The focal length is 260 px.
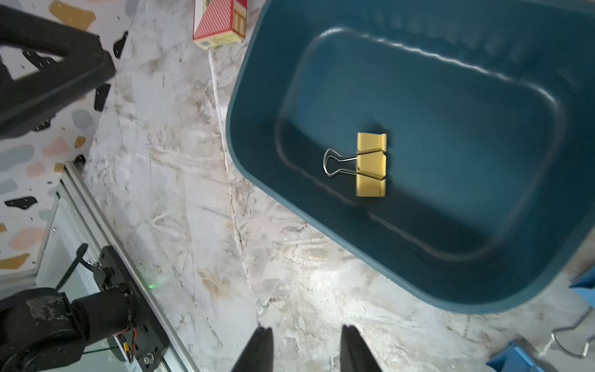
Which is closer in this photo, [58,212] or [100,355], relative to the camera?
[100,355]

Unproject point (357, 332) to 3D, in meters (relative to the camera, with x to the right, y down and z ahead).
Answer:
(0.021, 0.047, 0.087)

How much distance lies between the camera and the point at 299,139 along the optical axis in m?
0.266

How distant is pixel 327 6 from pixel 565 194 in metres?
0.208

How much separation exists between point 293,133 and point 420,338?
21.0 cm

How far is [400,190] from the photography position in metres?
0.217

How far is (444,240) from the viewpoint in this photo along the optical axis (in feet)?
0.656

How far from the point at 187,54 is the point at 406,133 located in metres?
0.307

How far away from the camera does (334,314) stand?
24.8 cm

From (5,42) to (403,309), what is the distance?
1.002 ft

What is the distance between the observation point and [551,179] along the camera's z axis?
161mm

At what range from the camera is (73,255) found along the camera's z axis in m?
0.519

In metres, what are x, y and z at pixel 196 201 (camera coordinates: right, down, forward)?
(-0.133, 0.019, 0.347)

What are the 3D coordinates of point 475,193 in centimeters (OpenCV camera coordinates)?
(13.6, 0.5, 19.0)

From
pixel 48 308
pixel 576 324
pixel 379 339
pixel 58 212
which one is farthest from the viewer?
pixel 58 212

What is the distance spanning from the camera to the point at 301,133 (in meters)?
0.264

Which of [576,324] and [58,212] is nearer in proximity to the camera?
[576,324]

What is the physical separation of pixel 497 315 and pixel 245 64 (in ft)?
0.894

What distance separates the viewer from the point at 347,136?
241 millimetres

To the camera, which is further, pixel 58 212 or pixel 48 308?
pixel 58 212

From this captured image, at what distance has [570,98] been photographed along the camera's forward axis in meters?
0.160

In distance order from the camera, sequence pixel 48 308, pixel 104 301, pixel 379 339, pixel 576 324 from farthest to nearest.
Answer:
pixel 104 301
pixel 48 308
pixel 379 339
pixel 576 324

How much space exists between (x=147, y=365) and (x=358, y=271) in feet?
1.157
